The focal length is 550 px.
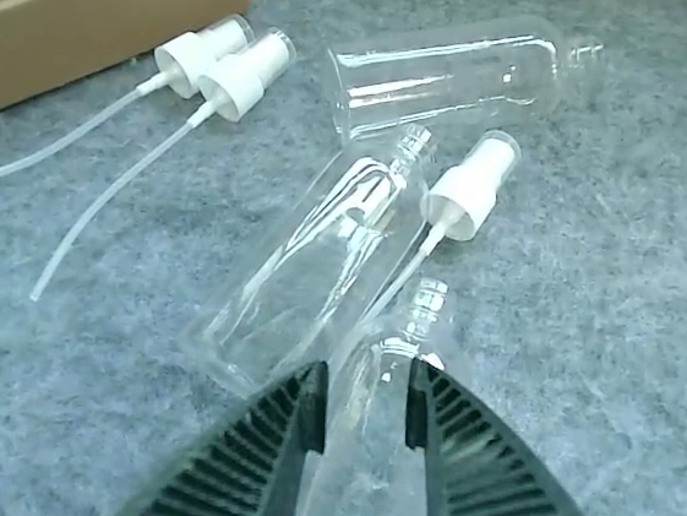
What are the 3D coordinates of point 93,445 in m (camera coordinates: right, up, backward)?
(-0.076, -0.057, -0.172)

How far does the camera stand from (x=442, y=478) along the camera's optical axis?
9.0 cm

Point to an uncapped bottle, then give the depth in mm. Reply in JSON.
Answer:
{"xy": [386, 357], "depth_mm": 180}

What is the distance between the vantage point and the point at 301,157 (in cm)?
23.0

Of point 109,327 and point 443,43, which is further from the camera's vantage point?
point 443,43

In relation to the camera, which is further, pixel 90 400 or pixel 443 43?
pixel 443 43

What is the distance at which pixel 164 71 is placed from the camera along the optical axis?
0.792ft

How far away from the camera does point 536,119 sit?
9.27 inches

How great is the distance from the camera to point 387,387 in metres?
0.18

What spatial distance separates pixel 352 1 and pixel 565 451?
23.1cm

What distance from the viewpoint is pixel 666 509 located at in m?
0.15

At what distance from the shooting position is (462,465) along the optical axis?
93 millimetres

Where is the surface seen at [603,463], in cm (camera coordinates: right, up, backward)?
(7.8, -6.2, -16.1)

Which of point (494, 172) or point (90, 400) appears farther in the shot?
point (494, 172)

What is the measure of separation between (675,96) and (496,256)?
0.398 feet

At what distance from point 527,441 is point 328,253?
9.3cm

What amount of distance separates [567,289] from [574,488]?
6.7 cm

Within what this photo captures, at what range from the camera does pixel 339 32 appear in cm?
27.1
